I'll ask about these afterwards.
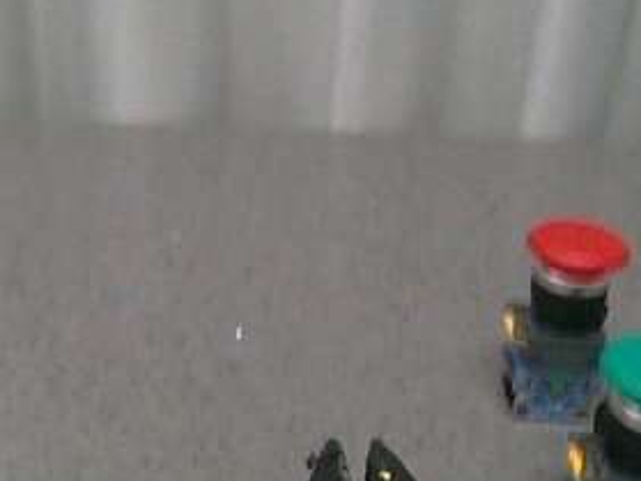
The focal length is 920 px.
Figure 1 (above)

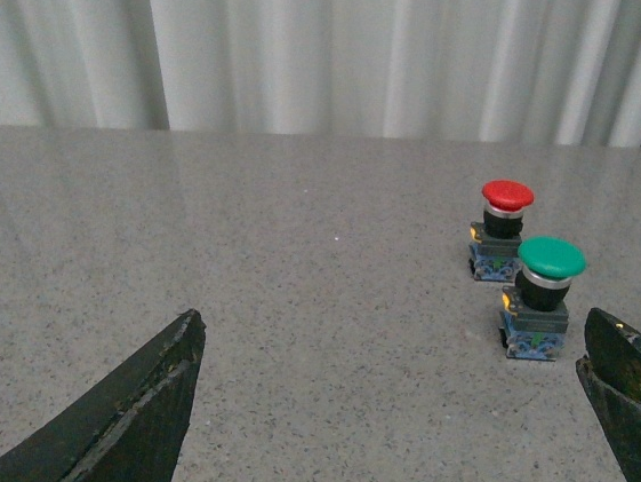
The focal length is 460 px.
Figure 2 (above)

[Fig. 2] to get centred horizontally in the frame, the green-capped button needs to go left.
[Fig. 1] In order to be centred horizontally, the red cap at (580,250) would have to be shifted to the left.
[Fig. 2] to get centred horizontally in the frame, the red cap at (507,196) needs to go left.
